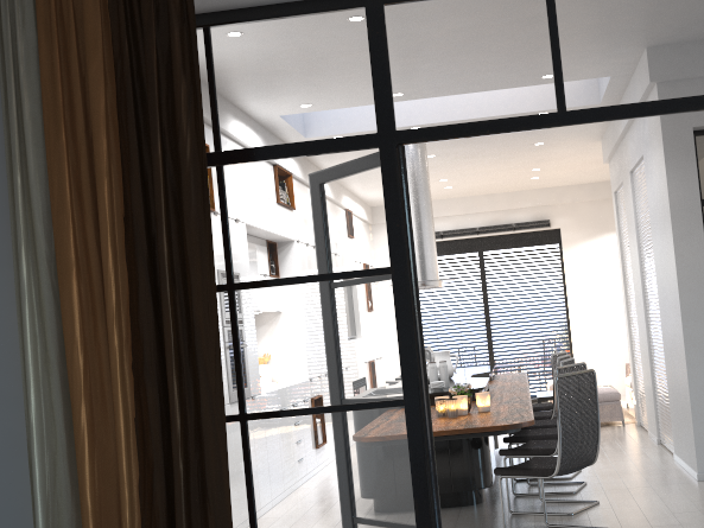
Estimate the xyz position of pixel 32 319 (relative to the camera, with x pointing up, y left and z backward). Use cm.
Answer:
(-21, 118, -398)

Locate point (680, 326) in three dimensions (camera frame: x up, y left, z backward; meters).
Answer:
(-0.48, -2.54, -7.98)

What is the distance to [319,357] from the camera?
4.11m

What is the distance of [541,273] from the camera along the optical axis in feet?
54.2

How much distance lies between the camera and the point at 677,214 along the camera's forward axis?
26.1ft

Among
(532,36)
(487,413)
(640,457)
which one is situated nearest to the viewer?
(532,36)

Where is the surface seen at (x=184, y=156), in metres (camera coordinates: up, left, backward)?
(0.39, 0.60, -3.86)

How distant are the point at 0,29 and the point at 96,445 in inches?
63.7

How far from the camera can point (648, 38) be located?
3.97 m

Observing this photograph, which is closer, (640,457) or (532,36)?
(532,36)

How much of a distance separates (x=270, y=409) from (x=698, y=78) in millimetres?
2080

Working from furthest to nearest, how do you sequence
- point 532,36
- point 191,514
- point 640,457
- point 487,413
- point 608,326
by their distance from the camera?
point 608,326, point 640,457, point 487,413, point 532,36, point 191,514

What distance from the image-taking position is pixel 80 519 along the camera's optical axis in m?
3.94

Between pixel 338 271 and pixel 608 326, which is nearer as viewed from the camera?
pixel 338 271

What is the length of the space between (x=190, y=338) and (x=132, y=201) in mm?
554

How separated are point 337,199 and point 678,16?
58.2 inches

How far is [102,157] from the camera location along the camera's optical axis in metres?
3.95

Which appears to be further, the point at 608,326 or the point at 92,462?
the point at 608,326

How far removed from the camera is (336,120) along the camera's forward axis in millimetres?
4146

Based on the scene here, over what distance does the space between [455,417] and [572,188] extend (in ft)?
33.9

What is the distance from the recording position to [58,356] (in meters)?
3.97

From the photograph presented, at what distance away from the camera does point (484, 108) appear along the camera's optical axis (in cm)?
406

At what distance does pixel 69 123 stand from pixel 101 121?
0.15 meters
